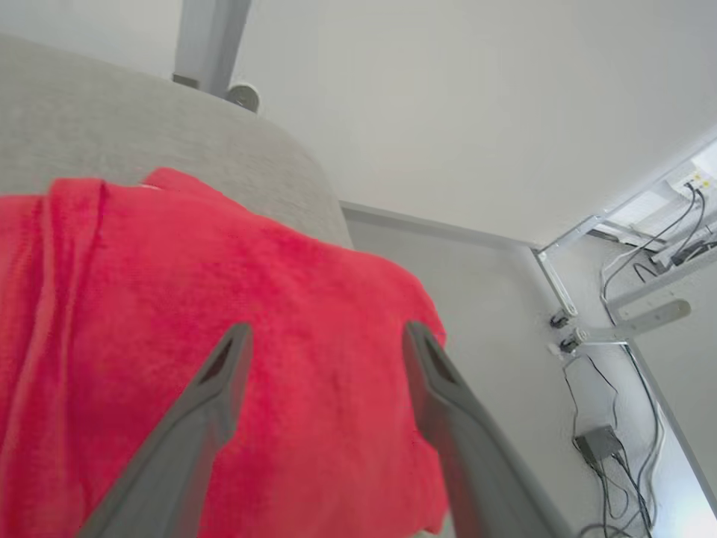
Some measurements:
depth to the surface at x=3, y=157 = 17.3 centimetres
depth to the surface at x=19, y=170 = 17.4 centimetres
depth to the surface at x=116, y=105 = 24.0 centimetres
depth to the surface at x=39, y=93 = 21.1 centimetres
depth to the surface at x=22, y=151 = 18.2 centimetres
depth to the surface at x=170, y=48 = 36.4 centimetres
